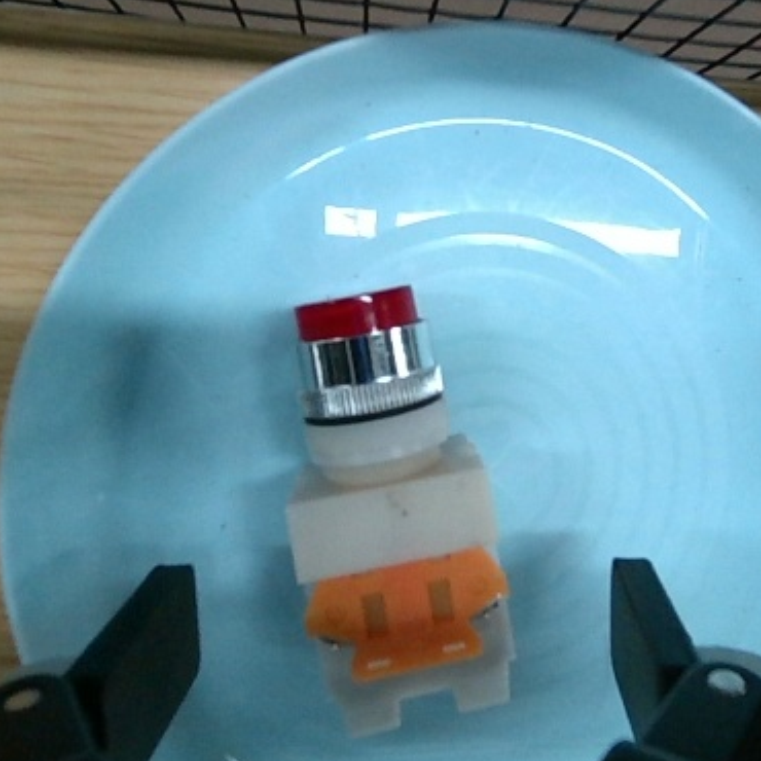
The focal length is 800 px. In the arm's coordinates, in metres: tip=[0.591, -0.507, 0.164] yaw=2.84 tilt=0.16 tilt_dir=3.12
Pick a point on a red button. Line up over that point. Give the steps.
Red button: pixel (389, 544)
Going straight down, the gripper lands at: (406, 587)
Offset right in the image ≈ -0.004 m
Offset up in the image ≈ 0.016 m
Image right, in the arm's axes = (cos(yaw), sin(yaw)) = (cos(2.84), sin(2.84)) = (-0.955, 0.297)
Image up, in the arm's axes = (-sin(yaw), cos(yaw)) = (-0.297, -0.955)
Move = offset right · image right + offset up · image up = -0.004 · (-0.955, 0.297) + 0.016 · (-0.297, -0.955) = (-0.001, -0.016) m
New position = tip + move = (0.591, -0.507) + (-0.001, -0.016) = (0.590, -0.523) m
Length of the move = √((-0.001)² + (-0.016)²) = 0.016 m
Lined up before moving (within 0.02 m)? 0.016 < 0.02, so yes
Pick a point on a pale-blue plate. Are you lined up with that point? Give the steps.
Pale-blue plate: pixel (679, 360)
Going straight down, the gripper lands at: (406, 587)
Offset right in the image ≈ 0.063 m
Offset up in the image ≈ 0.044 m
Image right, in the arm's axes = (cos(yaw), sin(yaw)) = (cos(2.84), sin(2.84)) = (-0.955, 0.297)
Image up, in the arm's axes = (-sin(yaw), cos(yaw)) = (-0.297, -0.955)
Move = offset right · image right + offset up · image up = 0.063 · (-0.955, 0.297) + 0.044 · (-0.297, -0.955) = (-0.073, -0.023) m
New position = tip + move = (0.591, -0.507) + (-0.073, -0.023) = (0.518, -0.530) m
Length of the move = √((-0.073)² + (-0.023)²) = 0.077 m
Lined up (within 0.02 m)? 0.077 ≥ 0.02, so no
